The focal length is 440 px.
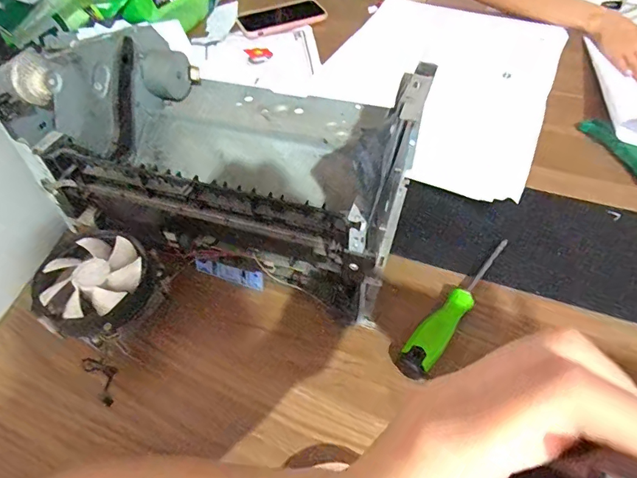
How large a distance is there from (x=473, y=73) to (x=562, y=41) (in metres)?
0.185

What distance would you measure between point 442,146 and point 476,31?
0.321 meters

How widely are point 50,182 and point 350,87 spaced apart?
433 millimetres

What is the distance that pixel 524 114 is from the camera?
588mm

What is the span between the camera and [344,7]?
0.804m

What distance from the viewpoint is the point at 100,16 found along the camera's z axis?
65.3 centimetres

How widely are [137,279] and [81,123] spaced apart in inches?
6.02

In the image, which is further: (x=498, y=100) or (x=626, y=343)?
(x=498, y=100)

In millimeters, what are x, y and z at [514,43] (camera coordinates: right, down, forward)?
(310, -311, 703)

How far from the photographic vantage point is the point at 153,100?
46.7cm

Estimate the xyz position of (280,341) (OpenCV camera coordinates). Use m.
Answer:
(-0.035, 0.094, 0.399)

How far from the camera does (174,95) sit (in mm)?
482

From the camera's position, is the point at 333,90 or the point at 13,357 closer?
the point at 13,357

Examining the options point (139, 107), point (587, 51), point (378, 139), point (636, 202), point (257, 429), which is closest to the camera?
point (378, 139)

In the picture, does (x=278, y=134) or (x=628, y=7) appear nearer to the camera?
(x=278, y=134)

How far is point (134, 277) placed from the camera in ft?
1.217

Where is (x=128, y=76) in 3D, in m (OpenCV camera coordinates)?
(-0.189, -0.162, 0.427)

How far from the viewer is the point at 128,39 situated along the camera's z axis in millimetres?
412

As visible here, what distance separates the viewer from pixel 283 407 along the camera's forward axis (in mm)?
362

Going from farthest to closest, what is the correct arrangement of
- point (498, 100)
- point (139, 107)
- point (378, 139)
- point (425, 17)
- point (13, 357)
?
point (425, 17) → point (498, 100) → point (139, 107) → point (13, 357) → point (378, 139)

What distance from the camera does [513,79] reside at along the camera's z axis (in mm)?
634

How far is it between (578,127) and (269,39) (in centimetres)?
49.3

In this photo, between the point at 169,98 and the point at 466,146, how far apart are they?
35.6cm
